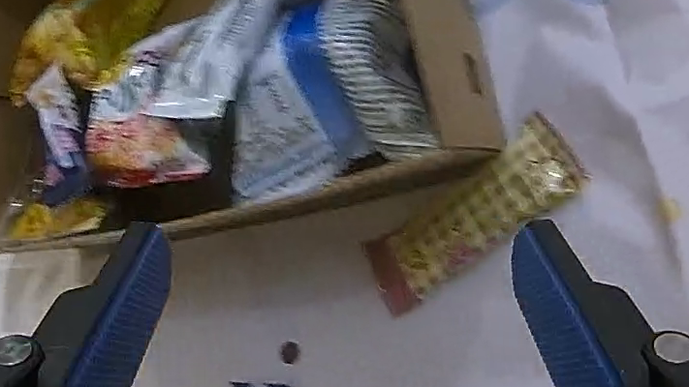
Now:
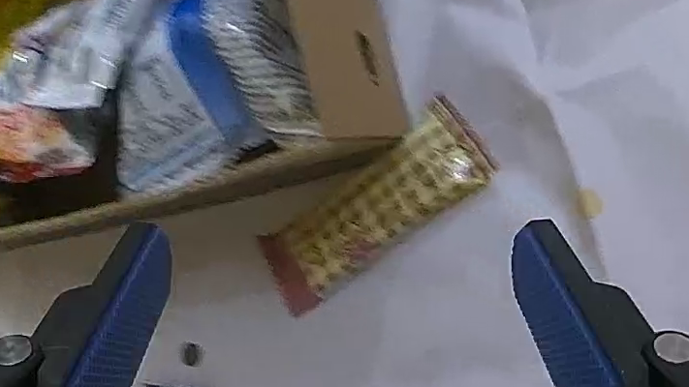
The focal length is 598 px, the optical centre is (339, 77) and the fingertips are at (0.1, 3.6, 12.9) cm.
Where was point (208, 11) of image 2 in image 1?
[323, 31]
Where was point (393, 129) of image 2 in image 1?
[494, 142]
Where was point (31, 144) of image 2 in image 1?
[146, 152]
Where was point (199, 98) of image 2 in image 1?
[313, 111]
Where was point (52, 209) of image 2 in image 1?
[163, 214]
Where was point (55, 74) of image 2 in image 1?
[173, 87]
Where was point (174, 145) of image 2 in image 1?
[288, 155]
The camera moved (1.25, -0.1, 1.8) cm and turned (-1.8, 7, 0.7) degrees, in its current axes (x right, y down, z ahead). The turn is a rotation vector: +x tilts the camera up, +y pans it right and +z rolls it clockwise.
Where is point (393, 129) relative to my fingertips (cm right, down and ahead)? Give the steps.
Match in image 1: (494, 142)
Lens distortion: too large to triangulate
Estimated depth ~ 20.4 cm
Right of the camera = (x - centre x) * depth / focal length = (393 - 339) * 20.4 / 598 = 1.8 cm
Down from the camera = (y - centre y) * depth / focal length = (129 - 77) * 20.4 / 598 = 1.8 cm
From the fingertips = (right, down, depth) - fingertips = (1.8, 1.8, 20.4) - (0.1, 3.6, 12.9) = (1.7, -1.8, 7.5) cm
Is that point where the fingertips would close? no
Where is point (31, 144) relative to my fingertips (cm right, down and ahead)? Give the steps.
Match in image 1: (146, 152)
Lens distortion: too large to triangulate
Estimated depth ~ 21.8 cm
Right of the camera ~ -12.5 cm
Down from the camera ~ 2.7 cm
From the fingertips = (right, down, depth) - fingertips = (-12.5, 2.7, 21.8) - (0.1, 3.6, 12.9) = (-12.6, -0.9, 8.9) cm
Is that point where the fingertips would close? no
